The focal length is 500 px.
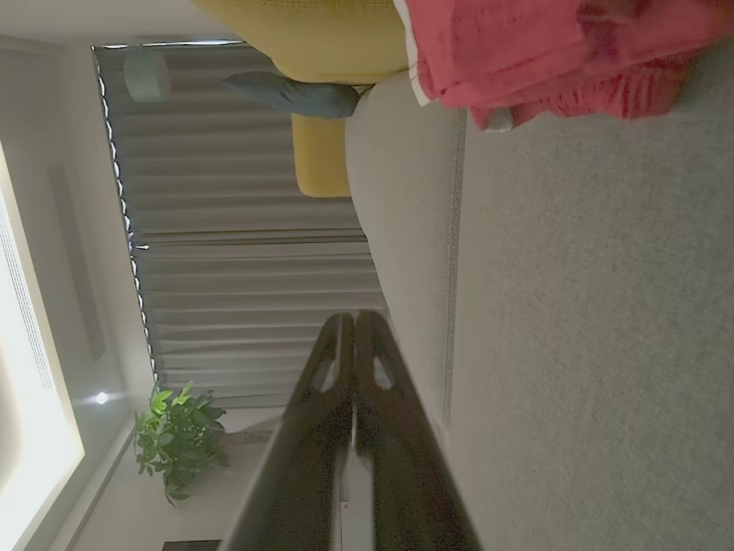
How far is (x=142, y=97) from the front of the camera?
10.122 ft

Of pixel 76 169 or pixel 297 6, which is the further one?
pixel 76 169

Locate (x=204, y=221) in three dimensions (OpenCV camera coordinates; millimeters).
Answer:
(-1293, -428, 3886)

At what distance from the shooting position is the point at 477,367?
1.203ft

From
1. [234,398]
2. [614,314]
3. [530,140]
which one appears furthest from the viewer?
[234,398]

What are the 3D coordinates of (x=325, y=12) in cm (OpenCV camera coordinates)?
(-4.4, -27.5, 52.1)

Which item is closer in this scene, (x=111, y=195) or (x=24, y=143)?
(x=24, y=143)

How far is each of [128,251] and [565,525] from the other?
4161 millimetres

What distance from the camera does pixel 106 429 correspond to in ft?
12.632

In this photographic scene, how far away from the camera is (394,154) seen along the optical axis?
0.945 metres

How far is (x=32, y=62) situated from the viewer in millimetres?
3126

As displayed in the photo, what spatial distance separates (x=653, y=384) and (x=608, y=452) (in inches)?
1.71

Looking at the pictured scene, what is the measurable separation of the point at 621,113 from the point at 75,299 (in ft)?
13.345

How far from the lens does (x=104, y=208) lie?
147.73 inches

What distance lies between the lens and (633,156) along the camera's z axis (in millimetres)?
181

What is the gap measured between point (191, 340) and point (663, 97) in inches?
173.59

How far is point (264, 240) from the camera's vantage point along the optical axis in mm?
3967

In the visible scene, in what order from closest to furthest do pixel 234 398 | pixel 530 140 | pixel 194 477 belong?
pixel 530 140
pixel 194 477
pixel 234 398

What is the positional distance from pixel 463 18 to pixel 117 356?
14.960ft

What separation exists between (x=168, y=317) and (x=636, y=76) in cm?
437.2

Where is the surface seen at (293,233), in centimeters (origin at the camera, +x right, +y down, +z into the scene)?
(-59.6, -33.7, 397.3)

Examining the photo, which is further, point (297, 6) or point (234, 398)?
point (234, 398)

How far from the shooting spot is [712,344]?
0.151 m
